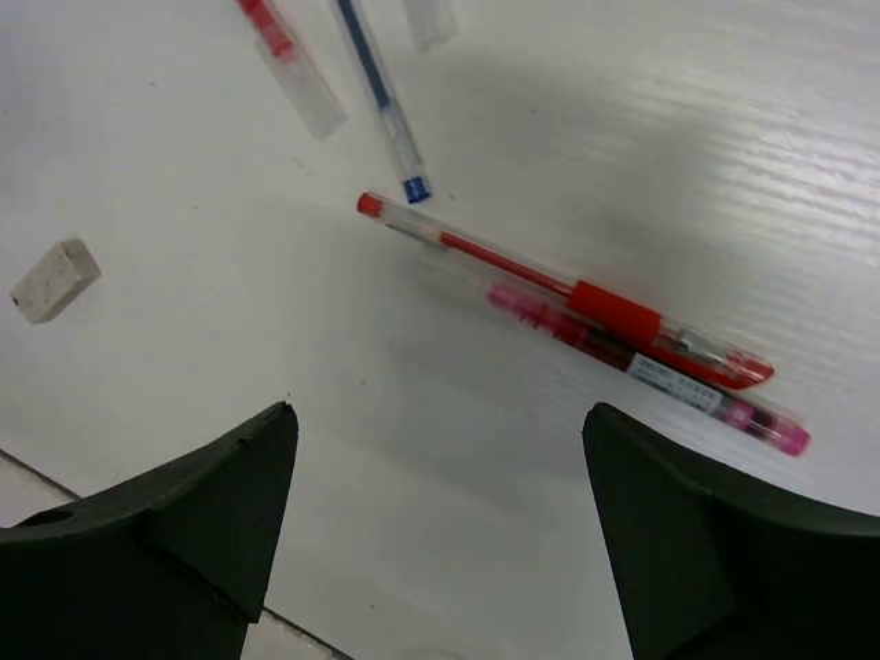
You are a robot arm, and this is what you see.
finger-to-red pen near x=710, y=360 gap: 9 cm
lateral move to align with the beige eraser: left 18 cm
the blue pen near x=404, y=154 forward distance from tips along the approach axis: 9 cm
